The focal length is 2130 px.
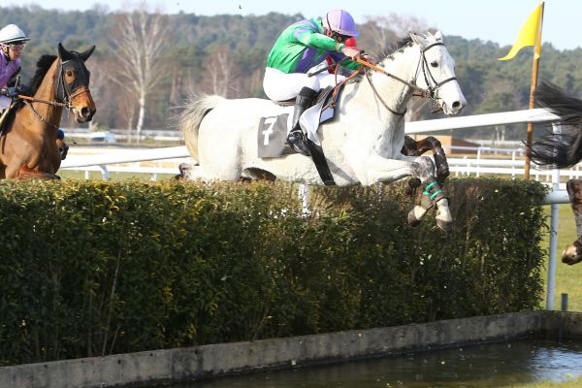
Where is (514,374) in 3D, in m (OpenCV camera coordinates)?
(1.33, 1.07, 12.68)

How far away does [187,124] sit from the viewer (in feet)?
56.6

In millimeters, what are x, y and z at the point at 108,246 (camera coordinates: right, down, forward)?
(-959, 277, 11194)

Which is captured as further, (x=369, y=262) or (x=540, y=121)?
(x=540, y=121)

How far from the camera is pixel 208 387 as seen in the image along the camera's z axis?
11.5 meters

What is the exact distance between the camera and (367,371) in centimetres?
1268

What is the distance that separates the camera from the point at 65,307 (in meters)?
11.0

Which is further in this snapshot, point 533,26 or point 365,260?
point 533,26

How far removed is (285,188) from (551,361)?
6.81ft

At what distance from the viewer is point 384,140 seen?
14.8 m

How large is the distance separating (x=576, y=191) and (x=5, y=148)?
488 cm

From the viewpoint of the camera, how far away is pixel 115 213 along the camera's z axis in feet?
36.6

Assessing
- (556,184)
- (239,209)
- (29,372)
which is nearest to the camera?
(29,372)

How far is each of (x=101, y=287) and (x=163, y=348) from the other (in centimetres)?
68

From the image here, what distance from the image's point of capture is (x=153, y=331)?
1164cm

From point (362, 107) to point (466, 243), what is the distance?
1.22m

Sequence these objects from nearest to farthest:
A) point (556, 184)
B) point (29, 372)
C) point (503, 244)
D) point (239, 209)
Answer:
point (29, 372), point (239, 209), point (503, 244), point (556, 184)

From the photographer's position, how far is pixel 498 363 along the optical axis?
1340cm

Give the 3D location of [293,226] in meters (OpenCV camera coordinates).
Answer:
(0.01, 0.20, 12.90)

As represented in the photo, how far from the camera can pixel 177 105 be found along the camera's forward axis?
1745cm

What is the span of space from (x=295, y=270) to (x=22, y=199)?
2998 millimetres

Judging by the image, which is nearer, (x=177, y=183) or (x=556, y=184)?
(x=177, y=183)

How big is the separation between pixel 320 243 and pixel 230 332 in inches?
38.5
